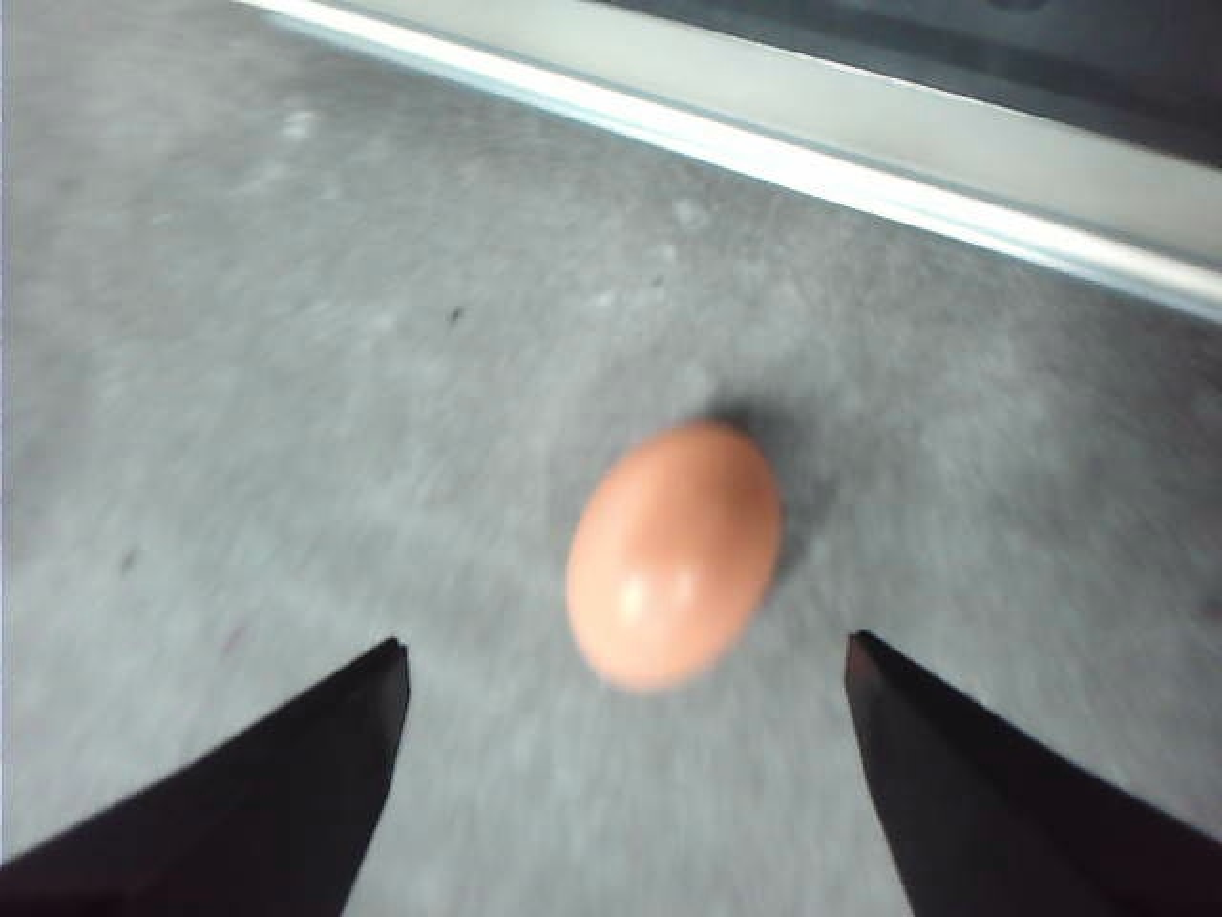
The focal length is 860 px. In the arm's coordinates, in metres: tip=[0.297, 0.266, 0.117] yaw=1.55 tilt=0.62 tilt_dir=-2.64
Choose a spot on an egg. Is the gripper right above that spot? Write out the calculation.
Egg: pixel (676, 539)
Where the gripper would land: (727, 642)
Offset right in the picture ≈ -0.008 m
Offset up in the picture ≈ 0.021 m
Picture right, in the arm's axes = (cos(yaw), sin(yaw)) = (cos(1.55), sin(1.55)) = (0.021, 1.000)
Picture up, in the arm's axes = (-sin(yaw), cos(yaw)) = (-1.000, 0.021)
Move = offset right × picture right + offset up × picture up = -0.008 × (0.021, 1.000) + 0.021 × (-1.000, 0.021) = (-0.021, -0.008) m
Target = tip + move = (0.297, 0.266) + (-0.021, -0.008) = (0.276, 0.258) m
Length of the move = √((-0.021)² + (-0.008)²) = 0.022 m
Lined up (within 0.02 m)? 0.022 ≥ 0.02, so no
